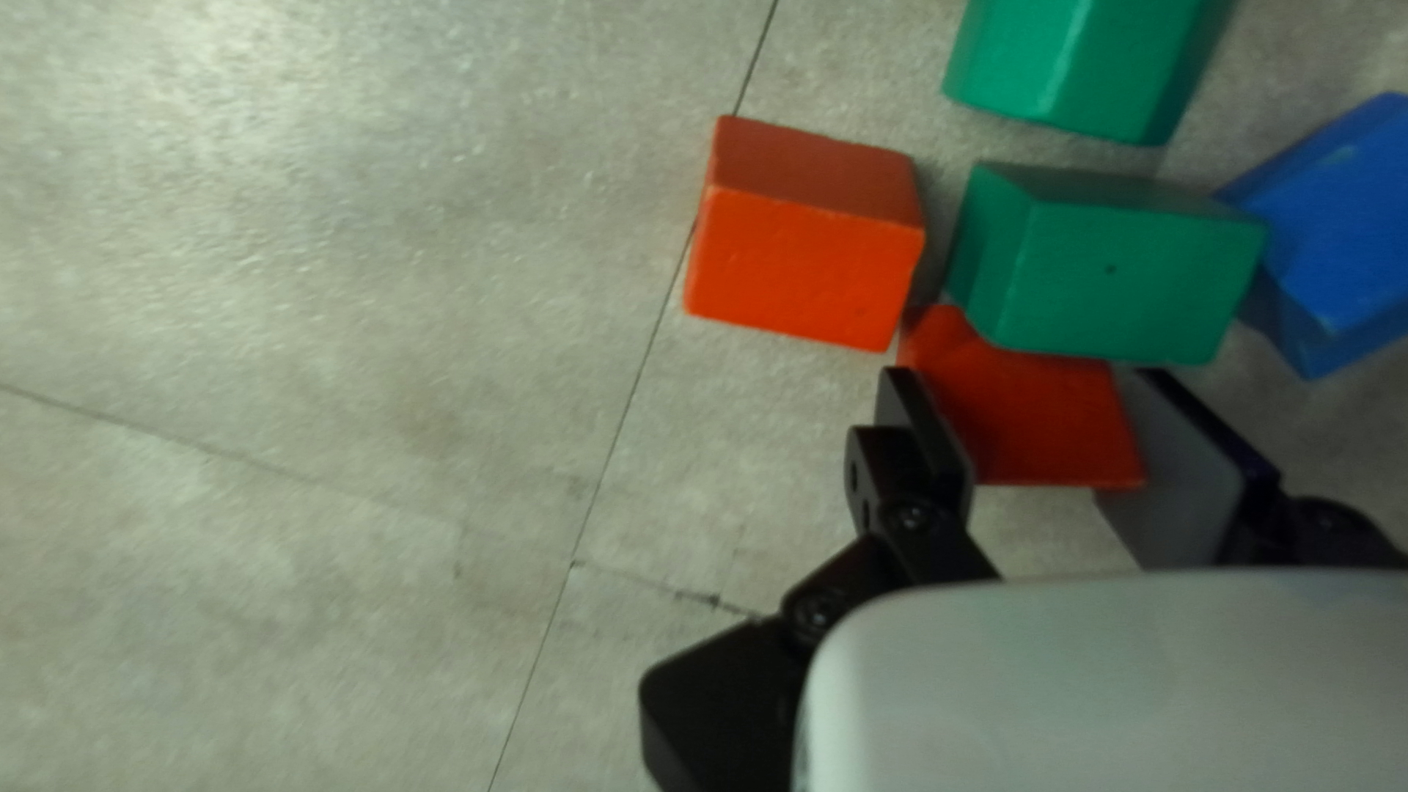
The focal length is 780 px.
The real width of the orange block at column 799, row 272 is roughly 1.6 in.
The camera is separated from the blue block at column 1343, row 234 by 5.3 in.
